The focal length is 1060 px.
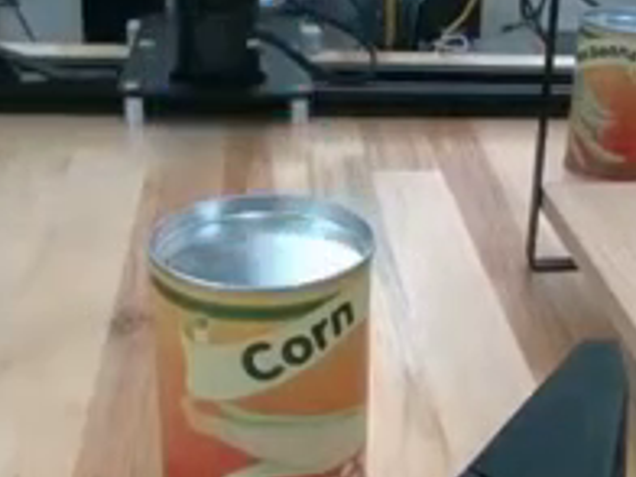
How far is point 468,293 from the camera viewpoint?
51.2 cm

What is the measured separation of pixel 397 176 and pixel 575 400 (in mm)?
571

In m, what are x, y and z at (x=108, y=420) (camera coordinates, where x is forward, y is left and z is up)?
(0.421, 0.075, -0.068)

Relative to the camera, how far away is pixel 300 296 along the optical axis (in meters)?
0.306

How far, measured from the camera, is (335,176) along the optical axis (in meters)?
0.652

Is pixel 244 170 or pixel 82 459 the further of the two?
pixel 244 170

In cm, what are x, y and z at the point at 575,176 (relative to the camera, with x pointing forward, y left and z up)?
(65.6, -16.5, 3.9)

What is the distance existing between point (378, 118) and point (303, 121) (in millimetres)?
55

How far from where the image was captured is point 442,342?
0.469m

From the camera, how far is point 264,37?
2.517 ft

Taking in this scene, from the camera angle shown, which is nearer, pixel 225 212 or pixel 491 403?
pixel 225 212

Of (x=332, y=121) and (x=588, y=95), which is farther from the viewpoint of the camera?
(x=332, y=121)

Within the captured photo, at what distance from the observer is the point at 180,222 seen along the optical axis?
1.084ft

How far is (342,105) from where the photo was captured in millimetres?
759

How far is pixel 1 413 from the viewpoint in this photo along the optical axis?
1.395ft

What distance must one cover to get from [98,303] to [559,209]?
0.707 feet

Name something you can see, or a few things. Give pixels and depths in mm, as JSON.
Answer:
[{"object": "corn can", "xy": [264, 374], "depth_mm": 315}]

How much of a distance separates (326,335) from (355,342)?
0.015 metres
